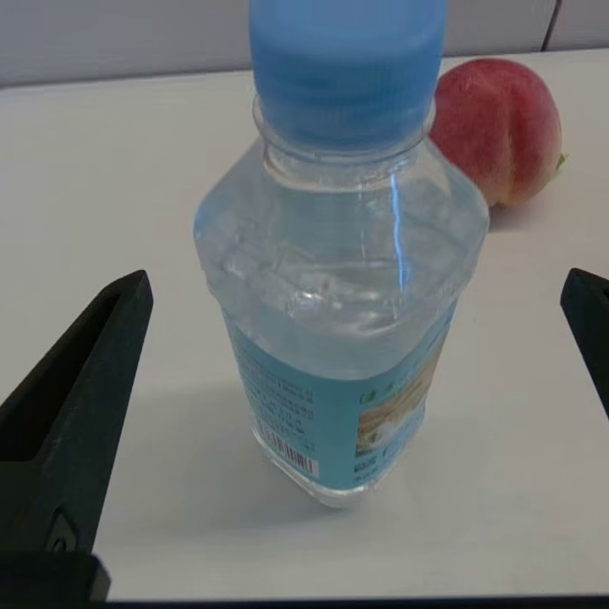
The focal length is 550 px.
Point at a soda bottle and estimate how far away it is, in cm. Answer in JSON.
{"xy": [340, 287], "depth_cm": 11.4}
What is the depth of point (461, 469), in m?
0.218
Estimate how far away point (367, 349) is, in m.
0.119
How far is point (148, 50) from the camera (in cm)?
36.8
